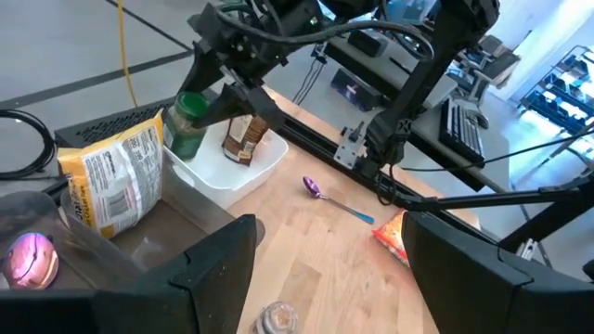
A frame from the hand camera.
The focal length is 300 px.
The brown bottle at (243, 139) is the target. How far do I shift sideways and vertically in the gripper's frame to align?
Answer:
0.111m to the left, then 0.077m down
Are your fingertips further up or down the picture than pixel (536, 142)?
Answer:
Down
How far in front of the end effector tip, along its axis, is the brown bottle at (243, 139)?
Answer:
Approx. 0.427m
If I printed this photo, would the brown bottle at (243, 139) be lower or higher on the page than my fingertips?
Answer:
Higher
